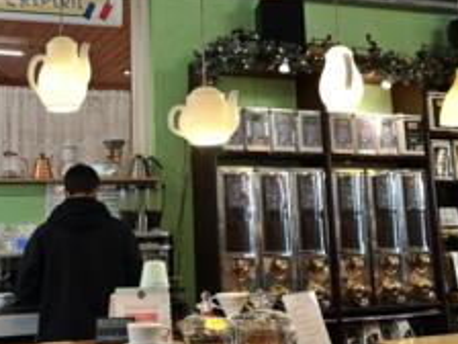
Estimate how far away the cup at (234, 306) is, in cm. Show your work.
Edges: (214, 298), (249, 298)
Actual size ≈ 11.7 cm
Apparent size = 249 − 214 = 35 px
Focal length ≈ 700 px
Depth = focal length × actual size ÷ apparent size = 700 × 11.7 ÷ 35 = 234.0 cm
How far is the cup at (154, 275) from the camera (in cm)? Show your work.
Edges: (154, 259), (154, 291)
Actual size ≈ 9.9 cm
Apparent size = 291 − 259 = 32 px
Depth = focal length × actual size ÷ apparent size = 700 × 9.9 ÷ 32 = 216.6 cm
